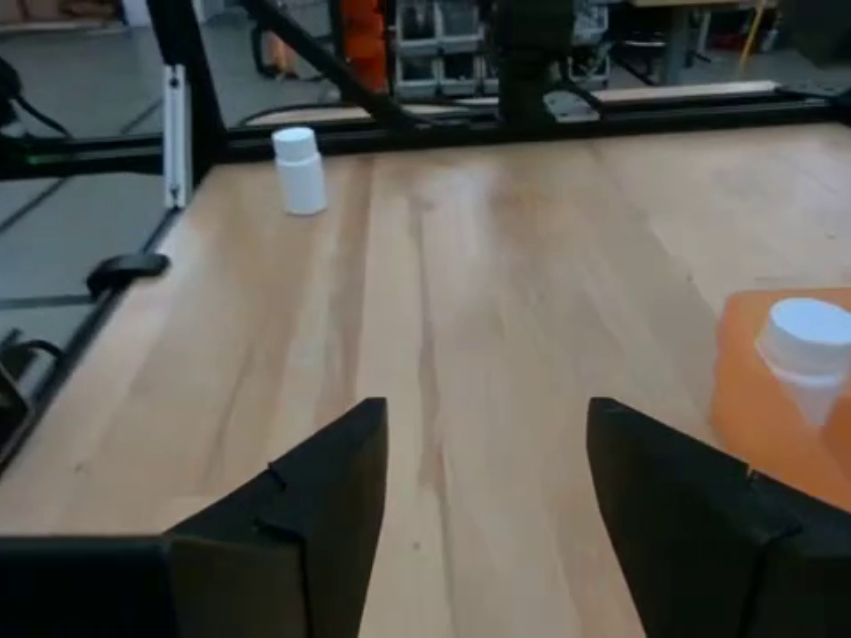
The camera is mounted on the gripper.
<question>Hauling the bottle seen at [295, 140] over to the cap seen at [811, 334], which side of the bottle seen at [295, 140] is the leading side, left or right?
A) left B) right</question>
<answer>B)</answer>
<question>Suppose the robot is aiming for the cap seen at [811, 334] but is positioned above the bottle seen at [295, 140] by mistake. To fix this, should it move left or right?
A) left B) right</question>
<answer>B)</answer>
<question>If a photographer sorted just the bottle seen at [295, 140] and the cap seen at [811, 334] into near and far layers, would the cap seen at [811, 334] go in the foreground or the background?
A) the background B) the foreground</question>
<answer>B)</answer>
